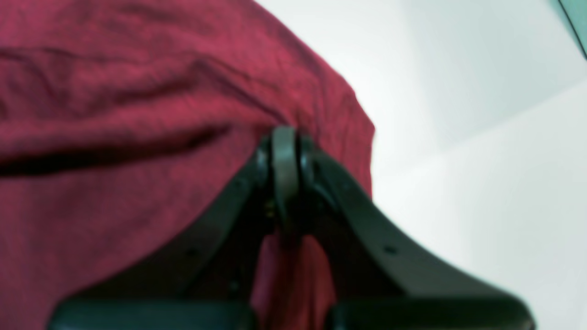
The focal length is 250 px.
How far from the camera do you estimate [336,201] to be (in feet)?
0.25

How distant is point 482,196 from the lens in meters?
0.15

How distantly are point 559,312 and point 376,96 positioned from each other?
160 millimetres

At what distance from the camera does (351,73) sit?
14.7 centimetres

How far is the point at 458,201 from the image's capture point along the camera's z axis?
0.465ft

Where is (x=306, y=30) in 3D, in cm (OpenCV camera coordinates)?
(0.7, -7.9, 14.8)

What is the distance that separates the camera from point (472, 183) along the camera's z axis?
0.15 m

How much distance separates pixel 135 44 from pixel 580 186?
28.2 cm

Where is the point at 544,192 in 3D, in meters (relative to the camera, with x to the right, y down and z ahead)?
(0.157, 0.017, 0.156)

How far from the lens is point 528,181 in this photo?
15.5 centimetres

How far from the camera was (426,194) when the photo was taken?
13.8cm

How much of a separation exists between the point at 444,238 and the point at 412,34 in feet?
0.42

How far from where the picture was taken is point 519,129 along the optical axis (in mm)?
164

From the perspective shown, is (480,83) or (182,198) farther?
(480,83)

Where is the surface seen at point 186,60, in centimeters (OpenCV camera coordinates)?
(-5.3, -5.2, 12.3)

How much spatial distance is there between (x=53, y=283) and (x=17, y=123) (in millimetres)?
68

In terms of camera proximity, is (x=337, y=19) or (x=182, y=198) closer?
(x=182, y=198)

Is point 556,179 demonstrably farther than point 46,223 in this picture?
Yes

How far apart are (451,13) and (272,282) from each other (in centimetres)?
21.0

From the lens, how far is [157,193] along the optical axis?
10.9cm

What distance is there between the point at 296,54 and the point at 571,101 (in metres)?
0.21
